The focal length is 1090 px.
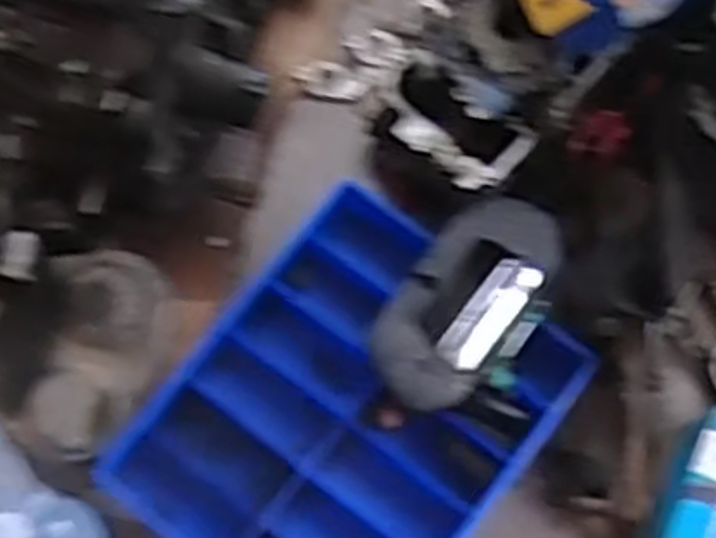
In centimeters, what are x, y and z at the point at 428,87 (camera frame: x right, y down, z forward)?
(7.1, -19.1, 120.0)

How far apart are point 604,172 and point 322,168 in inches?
12.87

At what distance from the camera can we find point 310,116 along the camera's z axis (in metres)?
1.364

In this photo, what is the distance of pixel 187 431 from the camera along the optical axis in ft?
3.851

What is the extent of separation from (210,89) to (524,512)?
57.1cm

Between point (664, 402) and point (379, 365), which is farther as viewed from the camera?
point (664, 402)

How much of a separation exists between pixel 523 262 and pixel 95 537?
54.9cm

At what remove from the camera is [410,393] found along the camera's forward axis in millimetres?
1124

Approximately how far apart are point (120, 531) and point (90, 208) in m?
0.376

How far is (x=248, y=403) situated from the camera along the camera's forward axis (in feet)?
3.939

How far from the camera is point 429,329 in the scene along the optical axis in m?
1.170

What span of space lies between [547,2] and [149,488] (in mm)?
659

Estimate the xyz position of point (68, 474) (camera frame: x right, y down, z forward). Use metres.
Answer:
(-0.318, 0.226, 1.153)

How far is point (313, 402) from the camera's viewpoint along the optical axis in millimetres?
1212

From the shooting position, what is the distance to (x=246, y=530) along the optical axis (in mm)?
1139

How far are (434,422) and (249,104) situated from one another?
40.0 cm

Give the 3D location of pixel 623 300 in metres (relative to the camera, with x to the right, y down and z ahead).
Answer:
(0.279, 0.036, 1.197)

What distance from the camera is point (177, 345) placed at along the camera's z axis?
119.7 centimetres

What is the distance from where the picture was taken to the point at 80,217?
3.975 ft
